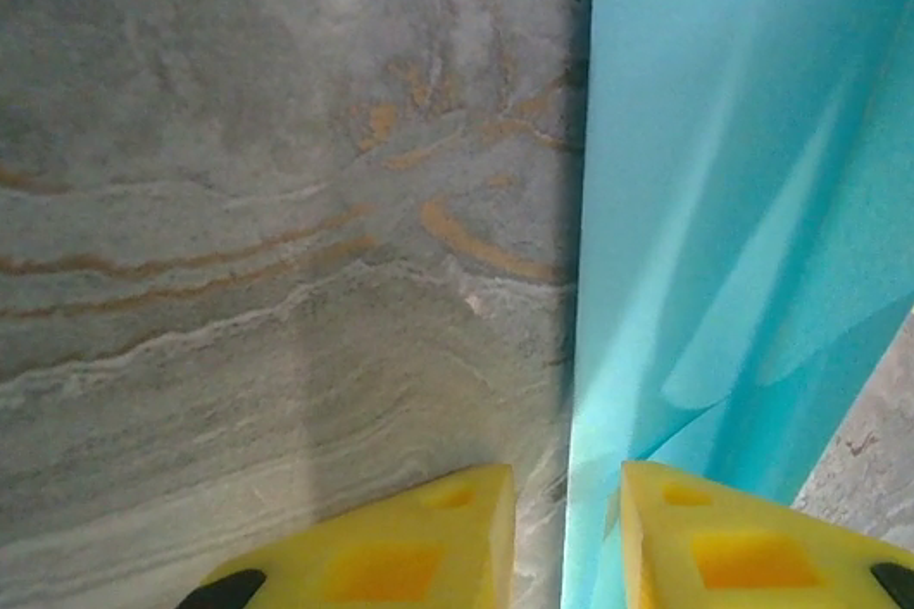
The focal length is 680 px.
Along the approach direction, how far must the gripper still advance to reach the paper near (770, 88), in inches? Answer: 1.4 in.
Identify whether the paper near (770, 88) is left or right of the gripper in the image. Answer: Right.
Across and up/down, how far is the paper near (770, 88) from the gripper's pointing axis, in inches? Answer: 1.2 in right, 1.9 in up.
